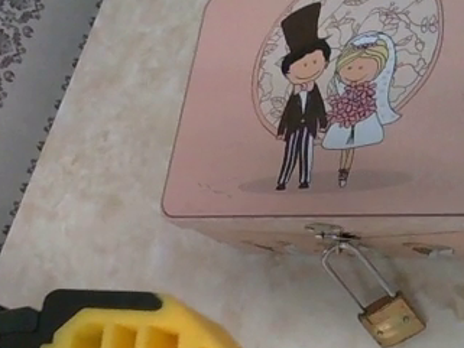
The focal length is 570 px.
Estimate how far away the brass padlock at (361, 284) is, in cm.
33.6
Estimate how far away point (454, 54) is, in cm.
28.2
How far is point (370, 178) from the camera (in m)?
0.294
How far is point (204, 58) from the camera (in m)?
0.404
